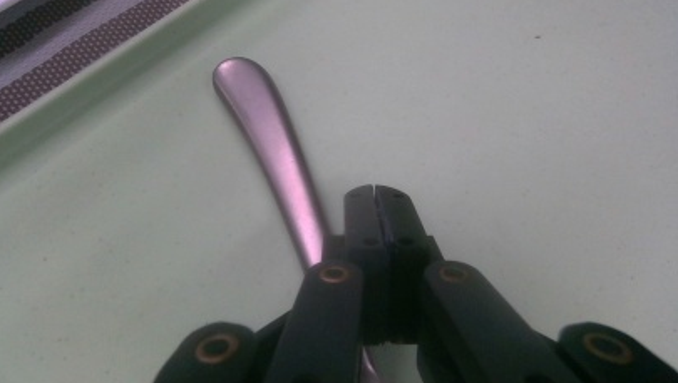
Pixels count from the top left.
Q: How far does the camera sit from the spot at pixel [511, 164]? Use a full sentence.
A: Relative to the camera, the spot at pixel [511, 164] sits at a depth of 12.6 cm.
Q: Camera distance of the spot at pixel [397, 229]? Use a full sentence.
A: From the lens, the spot at pixel [397, 229] is about 8.0 cm away.
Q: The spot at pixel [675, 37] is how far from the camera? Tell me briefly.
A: The depth of the spot at pixel [675, 37] is 15.3 cm.
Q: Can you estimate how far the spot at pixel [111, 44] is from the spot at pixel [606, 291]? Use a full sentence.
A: The spot at pixel [111, 44] lies at a distance from the spot at pixel [606, 291] of about 18.9 cm.
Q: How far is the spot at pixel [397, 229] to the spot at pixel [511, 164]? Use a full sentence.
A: From the spot at pixel [397, 229] to the spot at pixel [511, 164] it is 6.9 cm.
